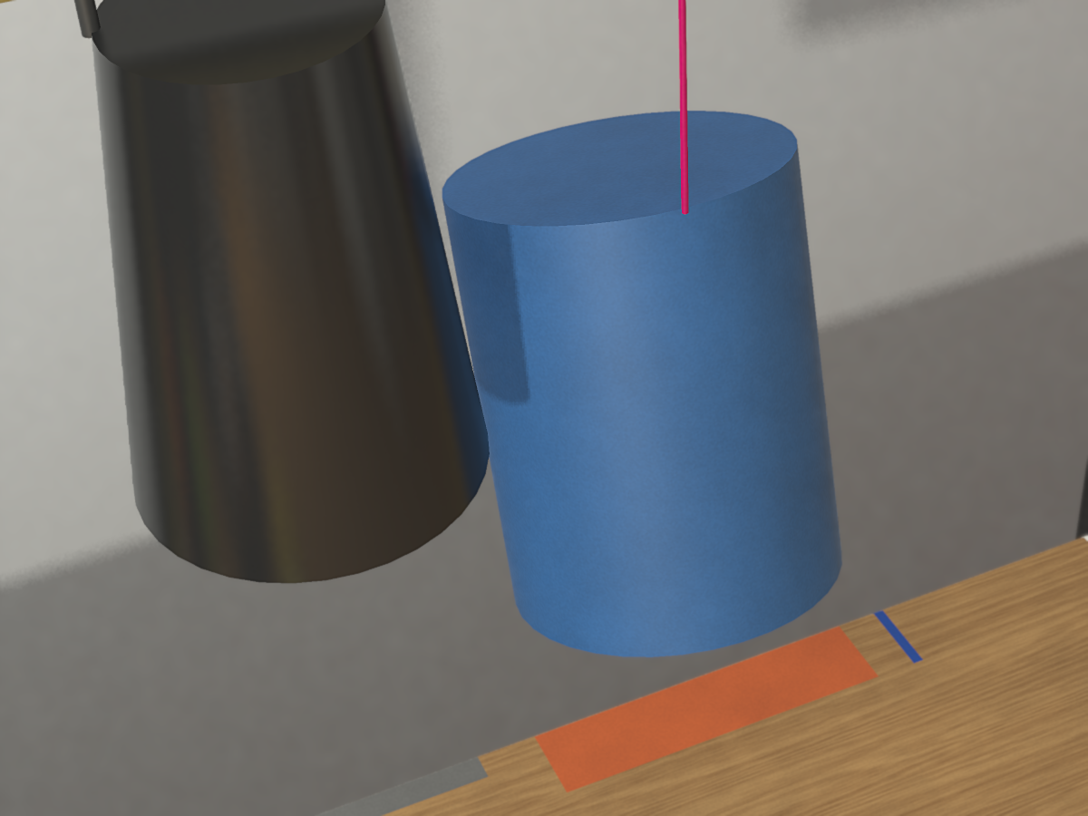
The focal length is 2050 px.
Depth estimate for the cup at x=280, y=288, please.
35.8 cm.
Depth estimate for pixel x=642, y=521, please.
44.7 cm.
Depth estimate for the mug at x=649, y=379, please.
43.4 cm.
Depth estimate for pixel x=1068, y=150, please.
112.5 cm.
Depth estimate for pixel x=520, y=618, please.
116.2 cm.
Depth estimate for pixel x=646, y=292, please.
42.6 cm.
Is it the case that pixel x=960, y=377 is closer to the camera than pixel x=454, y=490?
no
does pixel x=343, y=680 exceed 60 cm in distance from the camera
yes
